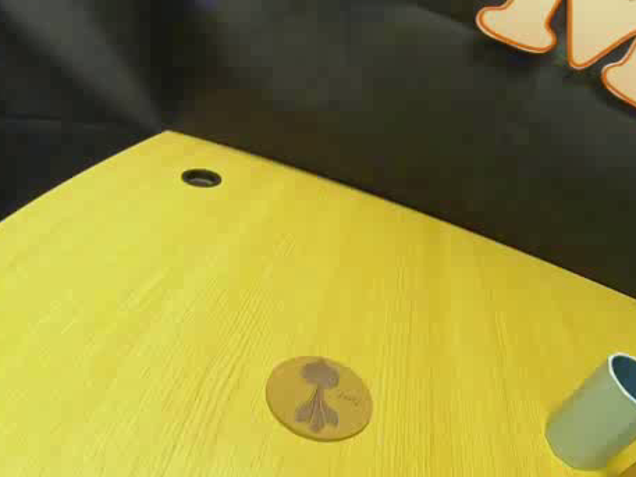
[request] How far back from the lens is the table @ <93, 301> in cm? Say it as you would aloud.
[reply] Thirty-three centimetres
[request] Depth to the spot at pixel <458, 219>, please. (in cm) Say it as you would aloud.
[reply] Sixty-six centimetres
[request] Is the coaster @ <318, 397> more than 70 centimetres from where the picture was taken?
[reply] No
